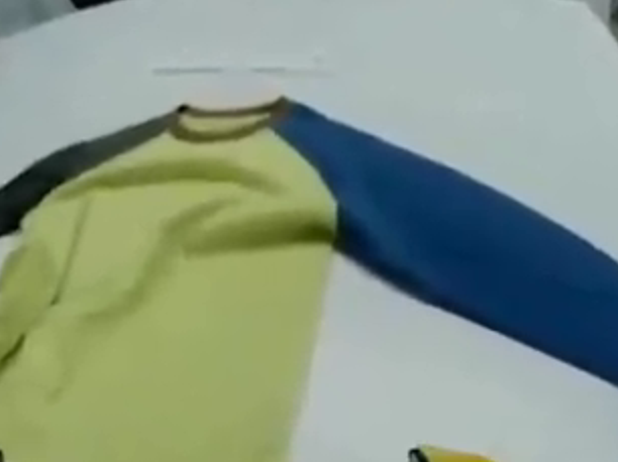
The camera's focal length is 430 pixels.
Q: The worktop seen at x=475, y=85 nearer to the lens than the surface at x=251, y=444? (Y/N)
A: N
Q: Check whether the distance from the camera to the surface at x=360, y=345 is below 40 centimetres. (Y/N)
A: Y
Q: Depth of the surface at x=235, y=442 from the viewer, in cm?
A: roughly 20.8 centimetres
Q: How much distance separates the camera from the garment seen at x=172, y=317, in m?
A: roughly 0.270 metres
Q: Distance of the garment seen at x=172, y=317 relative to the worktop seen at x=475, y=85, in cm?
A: roughly 41.1 centimetres
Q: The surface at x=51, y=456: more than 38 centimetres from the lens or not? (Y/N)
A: N
